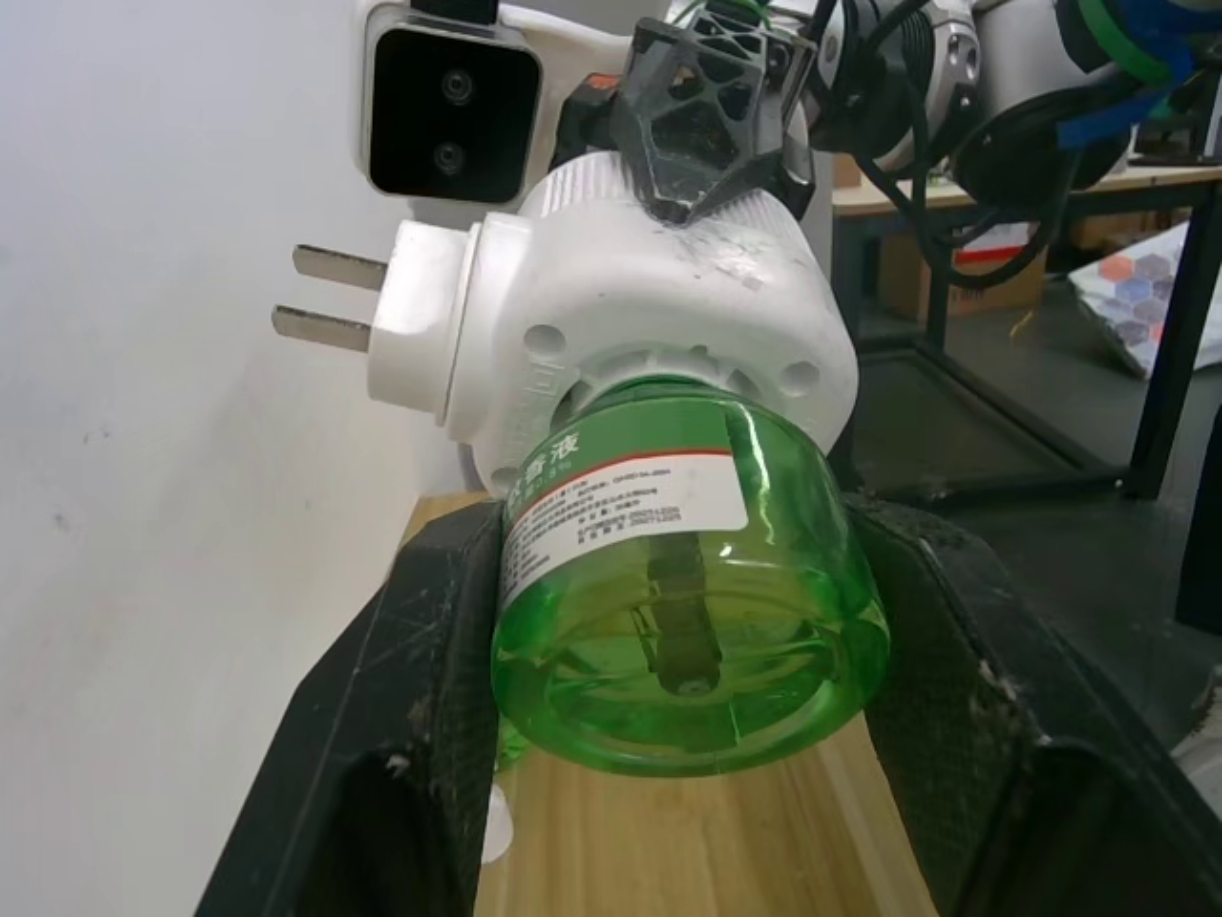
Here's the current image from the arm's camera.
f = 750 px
Is the translucent green liquid bottle small enough across to fit a 2cm opening?
A) Yes B) No
Answer: B
